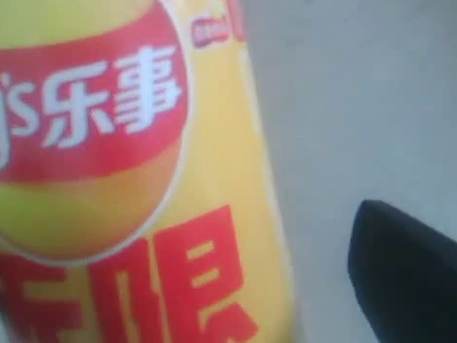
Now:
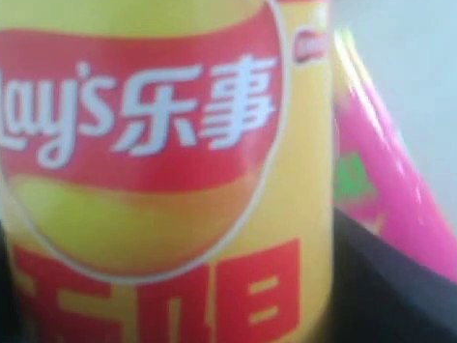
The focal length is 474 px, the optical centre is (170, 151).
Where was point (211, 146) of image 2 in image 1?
moved
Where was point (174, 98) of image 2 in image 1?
moved
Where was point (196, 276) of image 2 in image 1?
moved
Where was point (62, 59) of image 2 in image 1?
moved
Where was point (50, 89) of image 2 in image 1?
moved
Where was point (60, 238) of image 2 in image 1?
moved
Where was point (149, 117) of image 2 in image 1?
moved
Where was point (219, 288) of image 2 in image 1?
moved
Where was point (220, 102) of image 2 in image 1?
moved
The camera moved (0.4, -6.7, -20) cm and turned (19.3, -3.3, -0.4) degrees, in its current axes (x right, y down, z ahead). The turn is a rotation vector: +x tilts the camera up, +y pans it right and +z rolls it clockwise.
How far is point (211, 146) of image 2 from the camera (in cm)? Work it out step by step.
In image 1: it moved, so can't triangulate
Depth by eye ≈ 7.0 cm
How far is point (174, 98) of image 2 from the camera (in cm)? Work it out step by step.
In image 1: it moved, so can't triangulate
Depth by eye ≈ 6.8 cm
